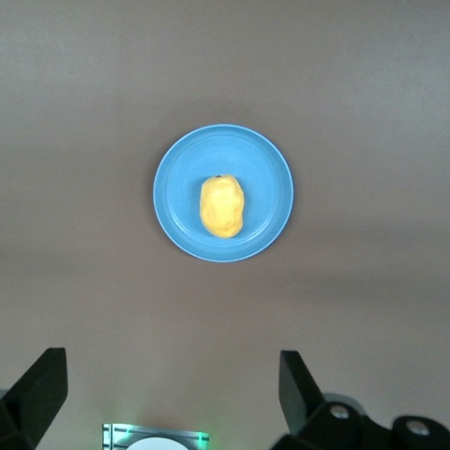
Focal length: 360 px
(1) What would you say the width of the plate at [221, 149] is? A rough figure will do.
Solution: Best guess: 20 centimetres.
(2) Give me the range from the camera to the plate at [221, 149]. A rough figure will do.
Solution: 52 centimetres.
